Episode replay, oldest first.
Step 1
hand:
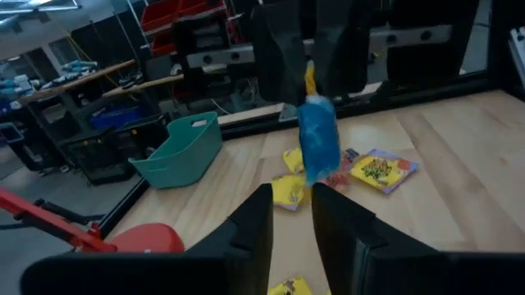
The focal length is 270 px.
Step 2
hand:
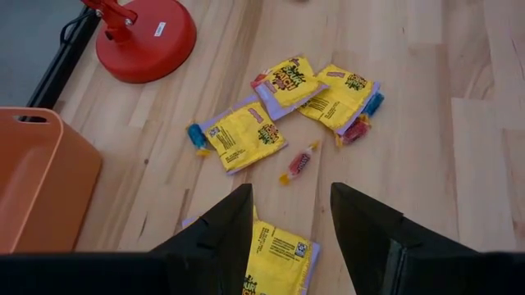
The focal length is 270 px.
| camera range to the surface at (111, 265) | 1.4 inches. |
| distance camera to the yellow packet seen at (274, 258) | 10.1 inches. |
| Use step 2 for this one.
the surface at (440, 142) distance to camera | 11.3 inches. |
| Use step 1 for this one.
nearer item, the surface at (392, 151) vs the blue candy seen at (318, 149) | The blue candy seen at (318, 149). |
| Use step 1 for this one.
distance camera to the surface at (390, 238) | 2.4 inches. |
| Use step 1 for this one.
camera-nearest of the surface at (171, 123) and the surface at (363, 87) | The surface at (363, 87). |
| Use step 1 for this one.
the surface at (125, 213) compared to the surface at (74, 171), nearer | The surface at (125, 213). |
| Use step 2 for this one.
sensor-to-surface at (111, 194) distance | 12.5 inches. |
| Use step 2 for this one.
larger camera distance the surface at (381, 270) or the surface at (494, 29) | The surface at (494, 29). |
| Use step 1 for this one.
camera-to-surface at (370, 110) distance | 22.8 inches. |
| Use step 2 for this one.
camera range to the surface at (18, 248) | 9.0 inches. |
